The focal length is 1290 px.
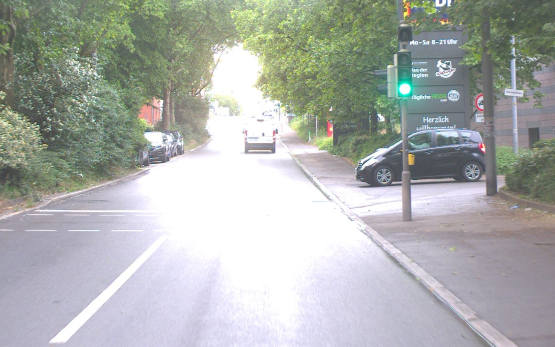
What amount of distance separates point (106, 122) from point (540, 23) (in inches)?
661

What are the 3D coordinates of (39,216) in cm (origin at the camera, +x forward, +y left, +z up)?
(2431, 450, -81)

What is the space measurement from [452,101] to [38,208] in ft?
67.9

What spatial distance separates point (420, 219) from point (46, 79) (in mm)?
14761

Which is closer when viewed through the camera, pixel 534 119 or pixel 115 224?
pixel 115 224

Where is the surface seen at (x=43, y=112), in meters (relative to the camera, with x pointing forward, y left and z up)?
(34.33, 6.24, 1.61)

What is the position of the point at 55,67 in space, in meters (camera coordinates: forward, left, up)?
(40.86, 7.05, 3.33)

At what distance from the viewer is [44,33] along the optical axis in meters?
34.6

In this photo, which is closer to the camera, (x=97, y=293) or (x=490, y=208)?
(x=97, y=293)

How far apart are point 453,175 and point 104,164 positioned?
33.3ft

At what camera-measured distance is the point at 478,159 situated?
36.6 metres

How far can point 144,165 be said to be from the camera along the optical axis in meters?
52.6

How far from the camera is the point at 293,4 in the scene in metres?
57.4

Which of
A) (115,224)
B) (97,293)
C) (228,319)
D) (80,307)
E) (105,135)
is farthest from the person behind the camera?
(105,135)

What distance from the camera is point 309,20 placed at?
5333 cm

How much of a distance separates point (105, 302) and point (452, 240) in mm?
8024

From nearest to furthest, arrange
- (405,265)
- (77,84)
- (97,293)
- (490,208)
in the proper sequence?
(97,293) → (405,265) → (490,208) → (77,84)

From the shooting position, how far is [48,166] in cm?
3053

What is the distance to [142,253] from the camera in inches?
670

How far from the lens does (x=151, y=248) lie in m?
17.6

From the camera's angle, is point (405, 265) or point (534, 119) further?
point (534, 119)

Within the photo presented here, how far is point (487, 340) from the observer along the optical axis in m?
10.1

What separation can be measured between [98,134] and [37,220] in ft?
45.5
